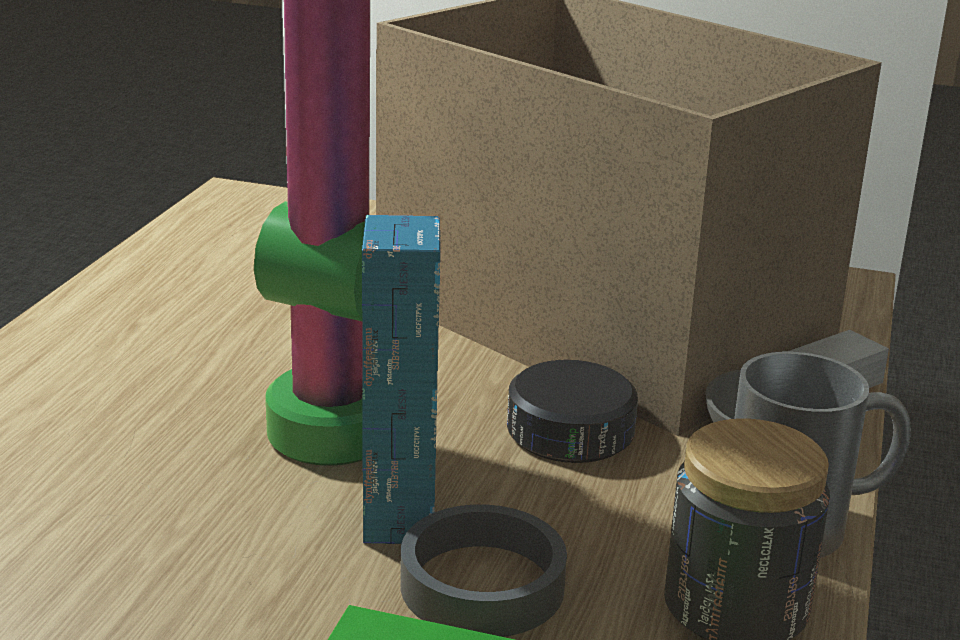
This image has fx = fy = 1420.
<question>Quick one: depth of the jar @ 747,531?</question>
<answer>Close to 710 mm.</answer>
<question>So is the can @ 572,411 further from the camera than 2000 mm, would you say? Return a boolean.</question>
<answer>false</answer>
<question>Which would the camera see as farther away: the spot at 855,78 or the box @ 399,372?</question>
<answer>The spot at 855,78 is the farther one.</answer>
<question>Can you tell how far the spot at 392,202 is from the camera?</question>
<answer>About 1083 mm.</answer>
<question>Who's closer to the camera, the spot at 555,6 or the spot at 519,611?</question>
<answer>The spot at 519,611 is nearer the lens.</answer>
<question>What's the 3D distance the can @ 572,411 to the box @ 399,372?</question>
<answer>My estimate is 166 mm.</answer>
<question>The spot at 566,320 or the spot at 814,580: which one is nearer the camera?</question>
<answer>The spot at 814,580, I think.</answer>
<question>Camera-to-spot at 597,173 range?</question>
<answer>Its depth is about 928 mm.</answer>
